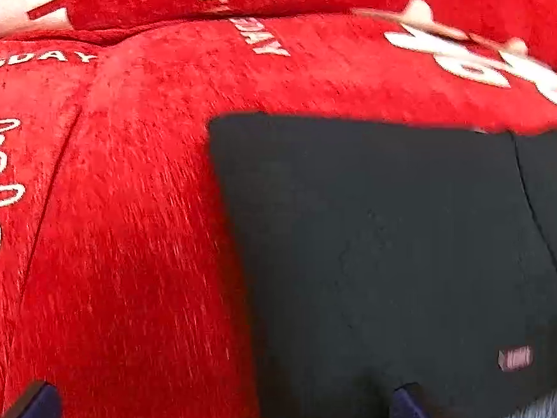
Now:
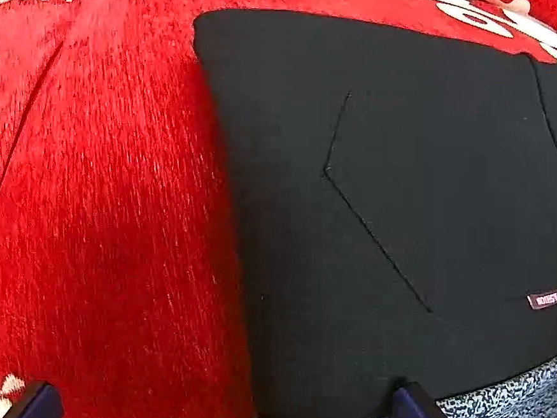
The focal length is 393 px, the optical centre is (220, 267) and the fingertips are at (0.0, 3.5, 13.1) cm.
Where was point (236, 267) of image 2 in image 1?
[246, 345]
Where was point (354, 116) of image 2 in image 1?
[351, 209]
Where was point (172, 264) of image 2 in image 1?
[193, 342]
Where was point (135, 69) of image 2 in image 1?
[152, 148]
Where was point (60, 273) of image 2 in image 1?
[95, 347]
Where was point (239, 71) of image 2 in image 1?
[251, 171]
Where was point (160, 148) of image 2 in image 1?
[178, 232]
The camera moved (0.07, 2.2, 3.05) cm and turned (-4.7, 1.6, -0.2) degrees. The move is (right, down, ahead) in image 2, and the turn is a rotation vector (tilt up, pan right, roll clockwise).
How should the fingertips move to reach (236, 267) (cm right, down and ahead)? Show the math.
Same point in image 1: (246, 345)
Lens distortion: small
With the camera's turn undone = (246, 345) rotated by (4.7, -1.6, 0.2) degrees = (235, 312)
Parallax in y = 312 - 267 = 45 px
Pixels from centre = 312 - 267 = 45 px
Depth = (focal length × move down - pixels from centre × move ahead) / parallax = (393 × 2.2 - 45 × 3.05) / 45 = (864.6 - 137.25) / 45 = 727.35 / 45 = 16.2 cm
Right of the camera = (x - centre x) × depth / focal length = (236 - 220) × 16.2 / 393 = 0.7 cm
Down from the camera = (y - centre y) × depth / focal length = (267 - 267) × 16.2 / 393 = 0.0 cm
From the fingertips = (right, down, depth) - fingertips = (0.7, 0.0, 16.2) - (0.0, 3.5, 13.1) = (0.7, -3.5, 3.1) cm
If I closed now, would that point be between the fingertips? no
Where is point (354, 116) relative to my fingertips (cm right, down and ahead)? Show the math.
Same point in image 1: (351, 209)
Lens distortion: too large to triangulate
Estimated depth ≈ 14.0 cm
Right of the camera ≈ 5.2 cm
Down from the camera ≈ -5.9 cm
From the fingertips = (right, down, depth) - fingertips = (5.2, -5.9, 14.0) - (0.0, 3.5, 13.1) = (5.2, -9.4, 0.9) cm
If I closed now, would that point be between the fingertips? no
